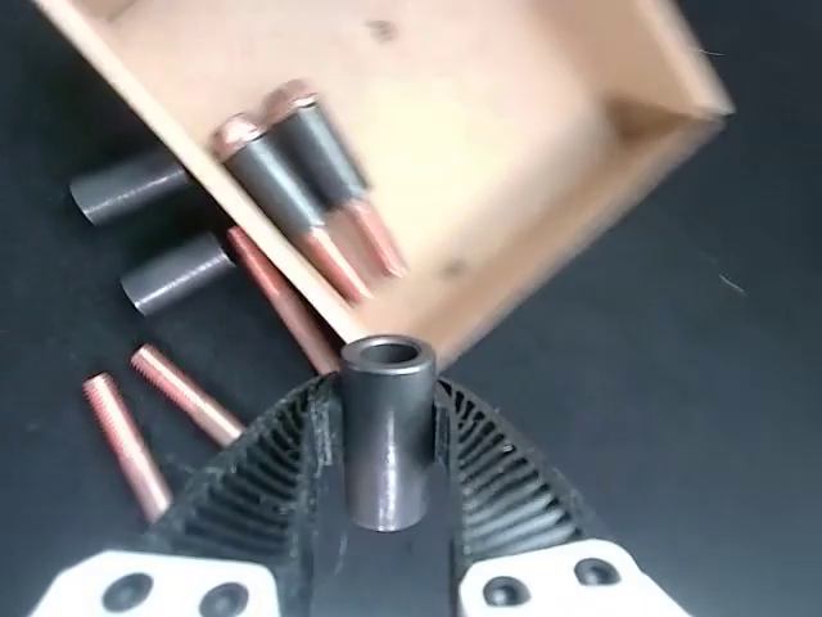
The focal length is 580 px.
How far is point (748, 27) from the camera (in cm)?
28.7
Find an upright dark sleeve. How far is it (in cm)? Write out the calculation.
Position in the image: (389, 451)
Edge pixels: (387, 336), (395, 530)
Span in the image = sqrt((395 - 387)**2 + (530 - 336)**2) = 194 px
Actual span ~ 4.1 cm
Depth = focal length * actual span / span in the image = 580 * 4.1 / 194 = 12.3 cm
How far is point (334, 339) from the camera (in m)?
0.245
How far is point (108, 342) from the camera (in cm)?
22.9
